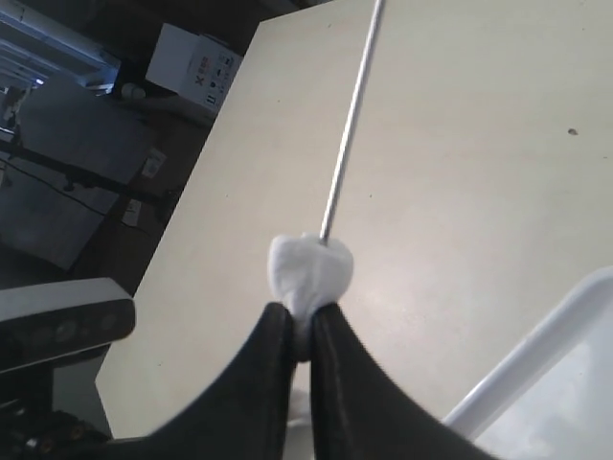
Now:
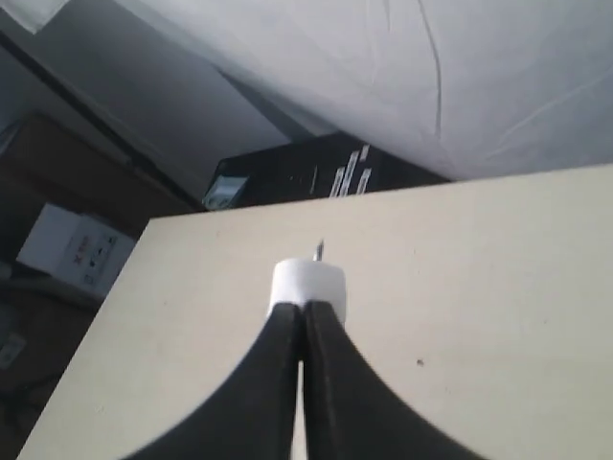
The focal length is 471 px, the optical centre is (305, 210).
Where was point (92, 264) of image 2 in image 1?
[213, 84]
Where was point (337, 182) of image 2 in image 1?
out of view
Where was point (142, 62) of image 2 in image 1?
out of view
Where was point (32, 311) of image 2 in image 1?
[166, 131]
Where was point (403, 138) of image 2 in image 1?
out of view
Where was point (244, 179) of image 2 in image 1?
out of view
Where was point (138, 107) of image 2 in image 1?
out of view
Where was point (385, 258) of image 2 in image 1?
[535, 21]
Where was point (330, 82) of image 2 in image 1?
out of view
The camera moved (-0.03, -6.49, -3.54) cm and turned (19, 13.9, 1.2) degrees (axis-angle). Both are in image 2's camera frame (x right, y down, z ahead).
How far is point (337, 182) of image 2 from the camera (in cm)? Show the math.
Same point in image 1: out of view, so can't triangulate
Depth ≈ 91.4 cm
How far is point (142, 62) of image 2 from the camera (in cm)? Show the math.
Same point in image 1: out of view, so can't triangulate
Depth ≈ 110.5 cm
